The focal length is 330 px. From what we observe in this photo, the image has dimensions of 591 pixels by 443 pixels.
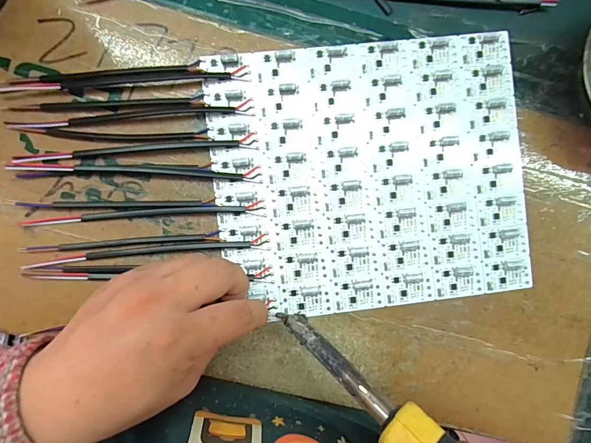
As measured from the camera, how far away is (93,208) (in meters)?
0.256

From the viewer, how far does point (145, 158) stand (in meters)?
0.257

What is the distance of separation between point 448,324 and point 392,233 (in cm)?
8.6

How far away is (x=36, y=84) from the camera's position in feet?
0.831

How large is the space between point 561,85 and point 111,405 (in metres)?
0.379

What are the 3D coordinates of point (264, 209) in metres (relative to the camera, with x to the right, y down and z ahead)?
(-0.023, -0.009, 0.257)

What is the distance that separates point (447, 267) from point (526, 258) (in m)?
0.064

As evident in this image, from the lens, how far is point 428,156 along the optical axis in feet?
0.841

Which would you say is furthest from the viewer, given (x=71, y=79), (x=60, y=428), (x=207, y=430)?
(x=71, y=79)

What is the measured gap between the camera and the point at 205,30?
0.839ft

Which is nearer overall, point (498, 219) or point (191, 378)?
point (191, 378)

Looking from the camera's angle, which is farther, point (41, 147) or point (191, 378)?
point (41, 147)

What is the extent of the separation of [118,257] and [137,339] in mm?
104

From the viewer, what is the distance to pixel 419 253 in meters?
0.257

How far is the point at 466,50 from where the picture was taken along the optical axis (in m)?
0.255

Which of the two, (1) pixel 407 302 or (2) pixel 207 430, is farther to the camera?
(1) pixel 407 302

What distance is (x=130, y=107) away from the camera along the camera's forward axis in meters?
0.255

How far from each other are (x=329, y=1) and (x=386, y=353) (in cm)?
27.9

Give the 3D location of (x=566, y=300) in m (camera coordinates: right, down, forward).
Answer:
(0.219, 0.064, 0.258)

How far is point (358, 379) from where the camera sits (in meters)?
0.197

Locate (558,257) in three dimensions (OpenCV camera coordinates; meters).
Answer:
(0.214, 0.029, 0.259)

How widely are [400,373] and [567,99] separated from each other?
259 millimetres

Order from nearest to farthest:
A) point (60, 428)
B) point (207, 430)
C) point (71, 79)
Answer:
point (60, 428)
point (207, 430)
point (71, 79)
